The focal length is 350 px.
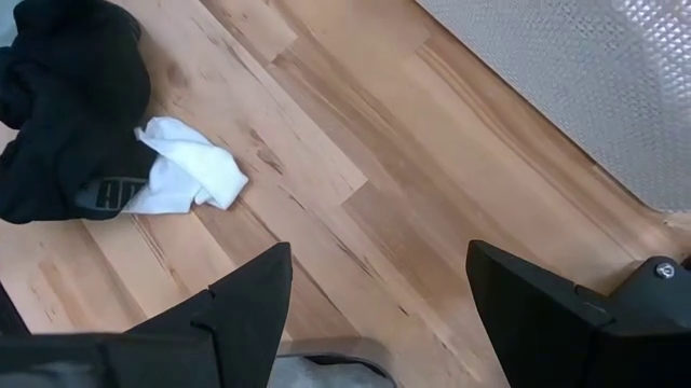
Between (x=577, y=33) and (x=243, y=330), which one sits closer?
(x=243, y=330)

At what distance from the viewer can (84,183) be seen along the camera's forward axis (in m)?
0.277

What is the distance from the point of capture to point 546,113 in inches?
10.73

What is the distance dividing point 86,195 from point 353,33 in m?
0.265

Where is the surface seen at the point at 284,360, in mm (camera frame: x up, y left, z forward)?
(-123, 50, 257)

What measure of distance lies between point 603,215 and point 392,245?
162 mm

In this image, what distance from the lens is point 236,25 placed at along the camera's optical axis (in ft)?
1.103

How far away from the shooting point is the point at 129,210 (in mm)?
311

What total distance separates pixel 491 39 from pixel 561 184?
125mm

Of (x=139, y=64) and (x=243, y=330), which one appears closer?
(x=243, y=330)

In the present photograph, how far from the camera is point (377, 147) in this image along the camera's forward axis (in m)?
0.298

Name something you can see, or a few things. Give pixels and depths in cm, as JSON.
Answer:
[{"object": "small white cloth", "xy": [189, 166], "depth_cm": 29.1}]

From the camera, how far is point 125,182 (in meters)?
0.300

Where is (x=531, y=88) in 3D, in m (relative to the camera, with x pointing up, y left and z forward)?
(0.081, -0.136, 0.264)

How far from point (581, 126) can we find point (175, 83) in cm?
35.1

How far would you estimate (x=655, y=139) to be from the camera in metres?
0.200

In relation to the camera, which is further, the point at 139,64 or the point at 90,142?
the point at 139,64

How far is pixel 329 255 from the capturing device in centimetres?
28.8
